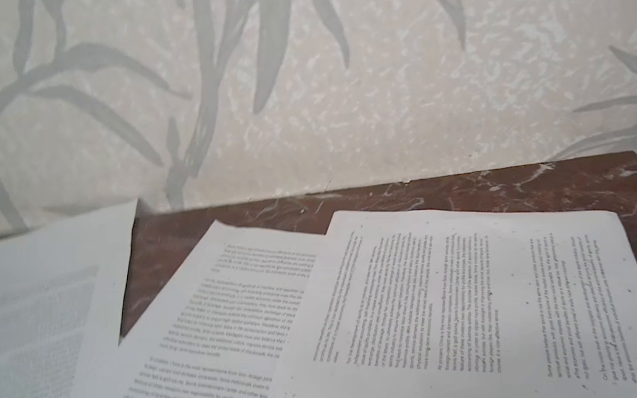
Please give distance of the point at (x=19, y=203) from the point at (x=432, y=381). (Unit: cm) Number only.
55.4
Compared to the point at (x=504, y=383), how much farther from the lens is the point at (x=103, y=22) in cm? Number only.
19.4
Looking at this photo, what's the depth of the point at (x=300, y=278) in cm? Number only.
42.0
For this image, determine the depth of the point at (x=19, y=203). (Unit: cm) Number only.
61.5
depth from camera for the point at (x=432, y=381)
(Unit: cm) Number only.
30.3
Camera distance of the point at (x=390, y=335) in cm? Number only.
34.4
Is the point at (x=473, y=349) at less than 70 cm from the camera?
Yes
